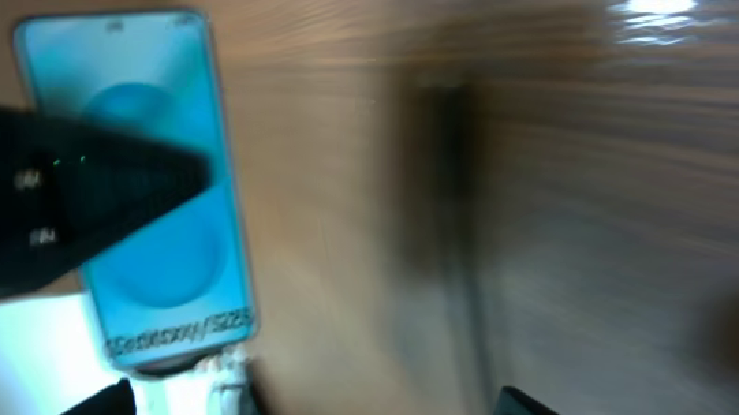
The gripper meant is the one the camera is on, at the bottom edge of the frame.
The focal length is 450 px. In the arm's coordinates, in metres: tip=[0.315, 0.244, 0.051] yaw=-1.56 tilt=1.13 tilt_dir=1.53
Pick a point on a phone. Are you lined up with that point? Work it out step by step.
Phone: at (119, 73)
Spot straight below the gripper: (536, 332)
Gap right in the image ≈ -0.117 m
Gap up in the image ≈ 0.066 m
Image right, in the arm's axes = (cos(yaw), sin(yaw)) = (cos(-1.56), sin(-1.56)) = (0.011, -1.000)
Image up, in the arm's axes = (-sin(yaw), cos(yaw)) = (1.000, 0.011)
Move = gap right · image right + gap up · image up = -0.117 · (0.011, -1.000) + 0.066 · (1.000, 0.011) = (0.065, 0.118) m
New position = tip + move = (0.315, 0.244) + (0.065, 0.118) = (0.380, 0.362) m
Length of the move = √(0.065² + 0.118²) = 0.135 m
Lined up (within 0.02 m)? 0.135 ≥ 0.02, so no
